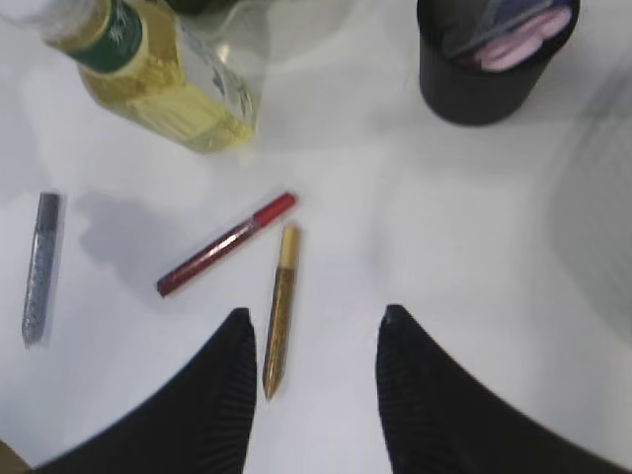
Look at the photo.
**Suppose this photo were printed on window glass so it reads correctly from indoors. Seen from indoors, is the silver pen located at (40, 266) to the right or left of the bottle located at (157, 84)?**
left

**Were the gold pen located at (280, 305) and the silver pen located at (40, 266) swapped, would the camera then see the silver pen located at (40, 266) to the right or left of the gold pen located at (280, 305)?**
right

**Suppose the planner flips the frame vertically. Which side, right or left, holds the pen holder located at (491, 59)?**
right

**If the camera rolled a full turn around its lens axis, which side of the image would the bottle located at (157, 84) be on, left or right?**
left

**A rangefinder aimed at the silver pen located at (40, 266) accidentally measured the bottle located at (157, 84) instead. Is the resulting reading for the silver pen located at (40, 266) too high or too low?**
too low

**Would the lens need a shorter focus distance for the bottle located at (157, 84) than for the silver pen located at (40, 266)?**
yes

